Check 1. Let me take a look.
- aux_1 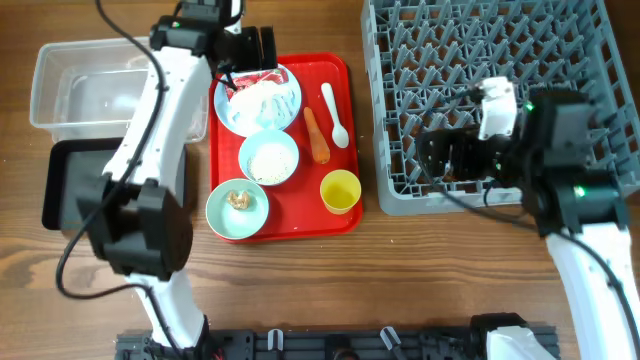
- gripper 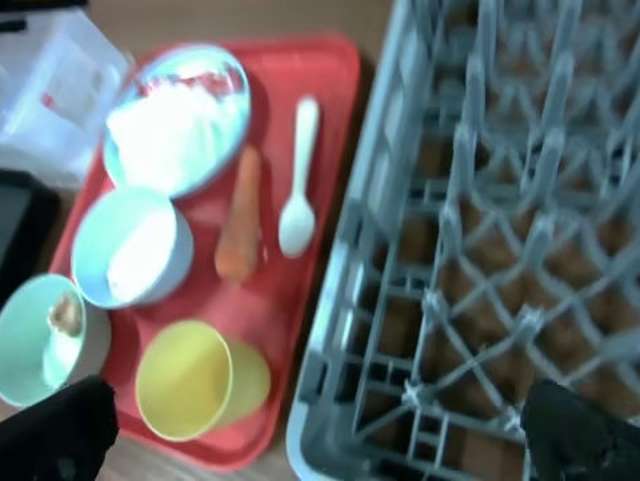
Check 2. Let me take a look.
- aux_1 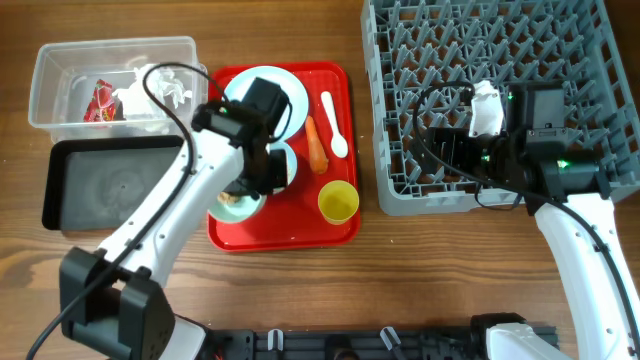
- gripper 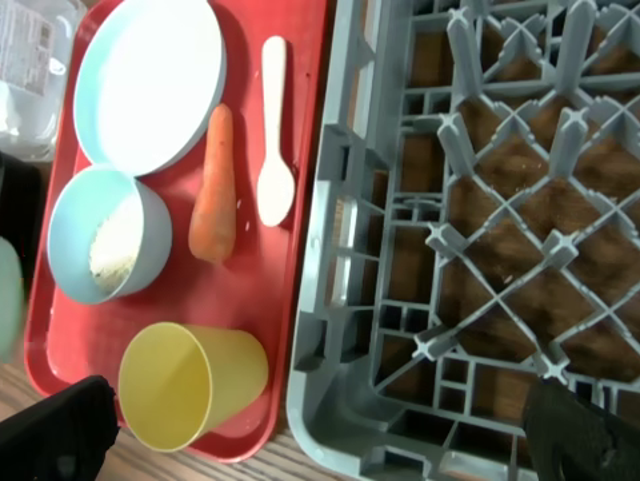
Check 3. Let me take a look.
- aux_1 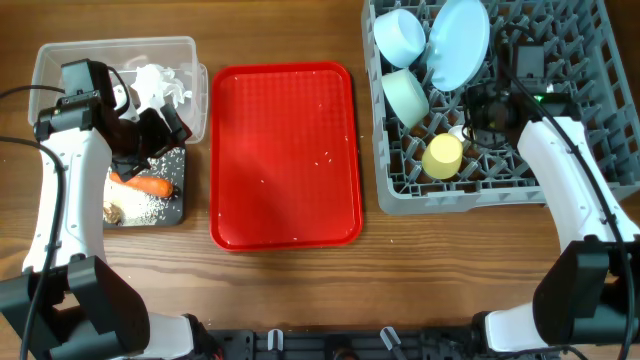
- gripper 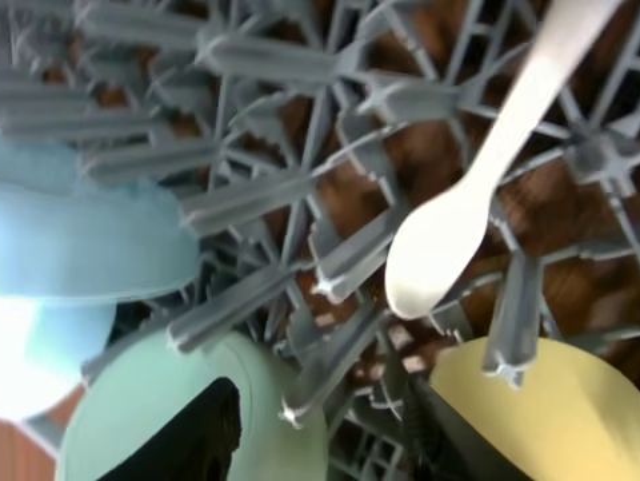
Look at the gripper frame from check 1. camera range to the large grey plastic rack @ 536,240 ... 252 mm
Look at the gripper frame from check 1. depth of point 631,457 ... 64 mm
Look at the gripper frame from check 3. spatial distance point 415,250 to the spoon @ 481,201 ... 29 mm
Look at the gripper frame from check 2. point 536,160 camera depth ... 265 mm
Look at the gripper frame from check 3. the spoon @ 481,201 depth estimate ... 152 mm
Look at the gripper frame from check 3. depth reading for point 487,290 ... 196 mm
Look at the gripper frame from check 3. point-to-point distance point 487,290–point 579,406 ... 75 mm
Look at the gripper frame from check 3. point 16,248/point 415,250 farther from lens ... point 415,250
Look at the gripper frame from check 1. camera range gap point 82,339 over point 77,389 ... 297 mm
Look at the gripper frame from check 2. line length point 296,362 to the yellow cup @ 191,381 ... 130 mm
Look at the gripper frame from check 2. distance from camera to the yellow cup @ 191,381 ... 308 mm
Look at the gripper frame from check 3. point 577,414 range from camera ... 124 mm
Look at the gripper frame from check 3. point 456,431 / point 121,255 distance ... 99 mm
